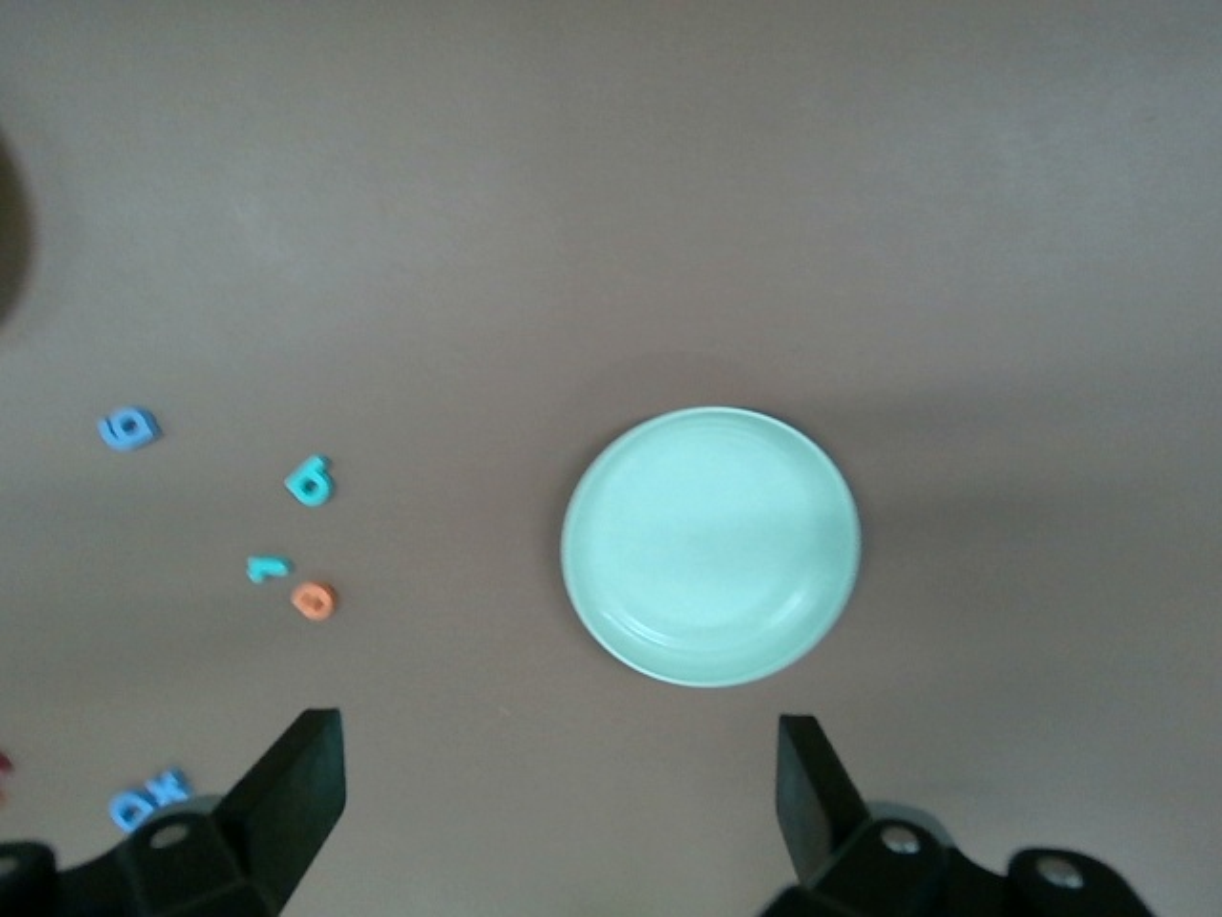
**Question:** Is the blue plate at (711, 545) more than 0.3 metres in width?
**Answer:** No.

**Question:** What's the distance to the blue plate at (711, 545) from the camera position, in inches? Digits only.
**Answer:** 20

